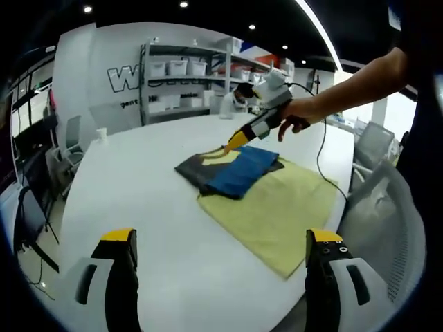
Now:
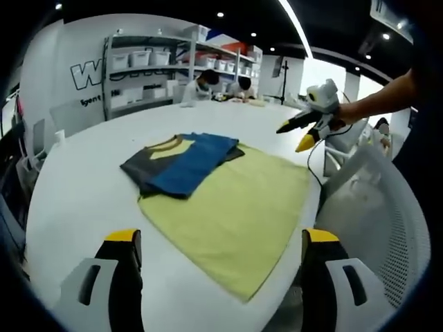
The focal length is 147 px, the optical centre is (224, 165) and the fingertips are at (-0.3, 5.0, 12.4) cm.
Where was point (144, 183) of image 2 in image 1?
[202, 184]
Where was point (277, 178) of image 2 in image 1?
[310, 189]
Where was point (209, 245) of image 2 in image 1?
[258, 235]
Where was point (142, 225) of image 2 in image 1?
[202, 218]
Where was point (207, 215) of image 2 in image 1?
[257, 213]
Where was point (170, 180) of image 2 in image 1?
[224, 183]
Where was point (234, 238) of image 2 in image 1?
[278, 231]
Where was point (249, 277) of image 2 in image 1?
[288, 260]
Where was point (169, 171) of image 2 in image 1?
[222, 176]
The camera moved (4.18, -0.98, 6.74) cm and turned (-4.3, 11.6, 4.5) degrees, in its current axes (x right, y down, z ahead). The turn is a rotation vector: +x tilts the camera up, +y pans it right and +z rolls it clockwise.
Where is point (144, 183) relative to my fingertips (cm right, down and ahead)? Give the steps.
Match in image 1: (202, 184)
Lens distortion: too large to triangulate
Estimated depth ≈ 25.9 cm
Right of the camera ≈ -15.8 cm
Down from the camera ≈ 3.6 cm
From the fingertips = (right, down, depth) − fingertips = (-15.8, 3.6, 25.9) − (-0.3, 5.0, 12.4) = (-15.5, -1.4, 13.5) cm
Between the fingers? no
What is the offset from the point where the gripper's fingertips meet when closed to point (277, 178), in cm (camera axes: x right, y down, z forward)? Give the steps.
Match in image 1: (310, 189)
Lens distortion: too large to triangulate
Estimated depth ≈ 33.1 cm
Right of the camera ≈ 12.5 cm
Down from the camera ≈ 3.1 cm
From the fingertips = (right, down, depth) − fingertips = (12.5, 3.1, 33.1) − (-0.3, 5.0, 12.4) = (12.8, -1.9, 20.7) cm
Between the fingers? no
